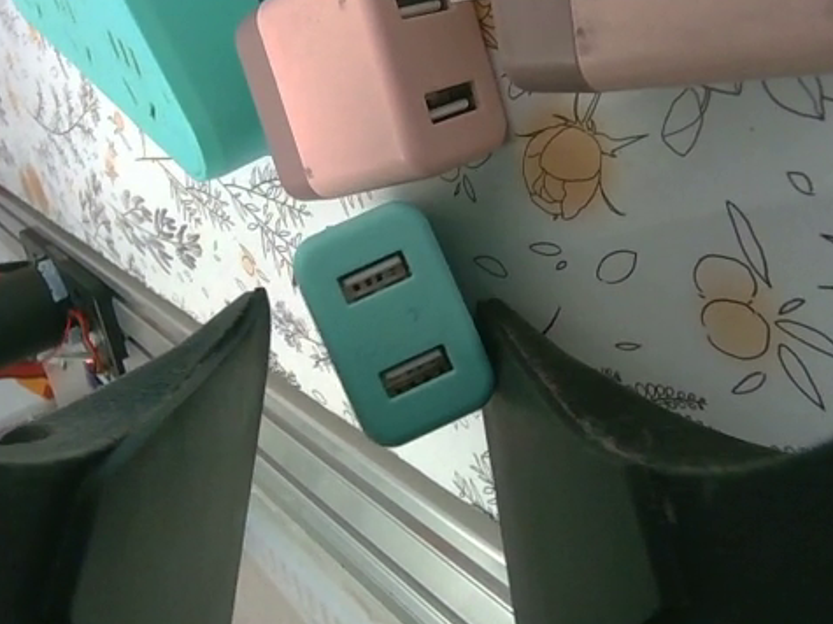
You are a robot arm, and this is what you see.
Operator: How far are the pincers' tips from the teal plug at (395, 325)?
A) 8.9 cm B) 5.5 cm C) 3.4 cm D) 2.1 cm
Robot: D)
